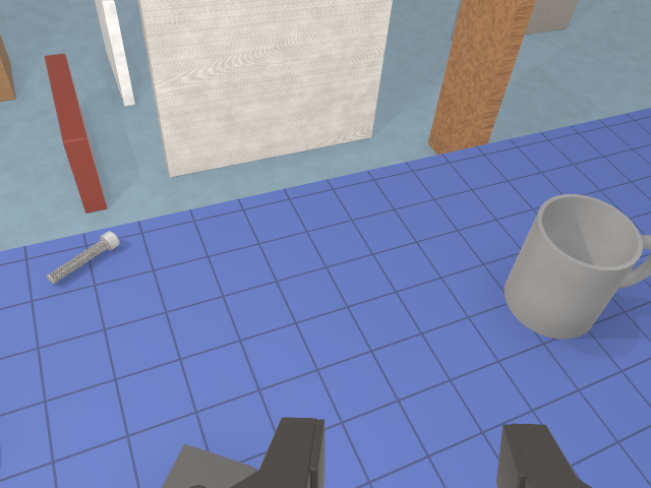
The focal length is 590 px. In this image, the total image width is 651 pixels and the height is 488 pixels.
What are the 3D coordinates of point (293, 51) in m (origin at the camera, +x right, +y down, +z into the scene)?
(-0.093, -0.564, 1.727)

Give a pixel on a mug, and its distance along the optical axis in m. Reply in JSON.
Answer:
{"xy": [569, 284], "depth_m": 0.376}

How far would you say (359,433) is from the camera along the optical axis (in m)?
0.360

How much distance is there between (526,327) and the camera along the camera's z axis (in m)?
0.422

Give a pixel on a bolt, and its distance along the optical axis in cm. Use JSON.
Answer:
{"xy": [84, 256], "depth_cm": 43.0}

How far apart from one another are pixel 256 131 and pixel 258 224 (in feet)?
4.791

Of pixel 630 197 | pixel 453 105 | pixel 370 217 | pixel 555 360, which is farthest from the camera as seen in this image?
pixel 453 105

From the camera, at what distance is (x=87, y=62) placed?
2291mm

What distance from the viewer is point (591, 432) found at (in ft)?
1.209

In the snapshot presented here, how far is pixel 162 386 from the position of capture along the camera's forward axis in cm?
37.4

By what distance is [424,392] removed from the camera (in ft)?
1.250

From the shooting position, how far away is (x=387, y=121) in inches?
85.85

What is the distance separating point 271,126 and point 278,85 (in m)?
0.147

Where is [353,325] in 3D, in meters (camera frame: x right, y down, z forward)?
(0.020, 0.058, 0.414)

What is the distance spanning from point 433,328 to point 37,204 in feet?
5.388

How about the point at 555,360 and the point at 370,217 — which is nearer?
the point at 555,360

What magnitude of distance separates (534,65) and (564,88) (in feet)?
0.641

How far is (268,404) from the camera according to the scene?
37.0 cm
